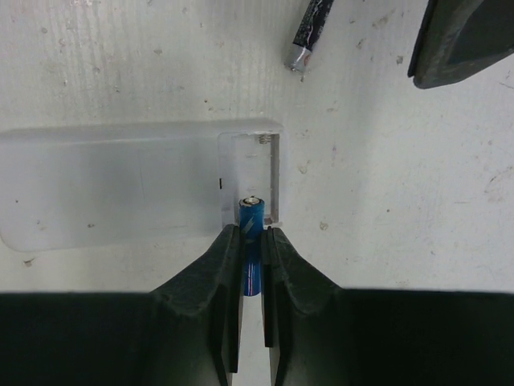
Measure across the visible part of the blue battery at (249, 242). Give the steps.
Real size ≈ 4.3 cm
Endpoints: (247, 295), (252, 197)
Apparent size = √((252 - 247)² + (295 - 197)²) = 98 px
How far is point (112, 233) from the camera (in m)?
0.16
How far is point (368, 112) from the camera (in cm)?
17.8
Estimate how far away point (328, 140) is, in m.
0.18
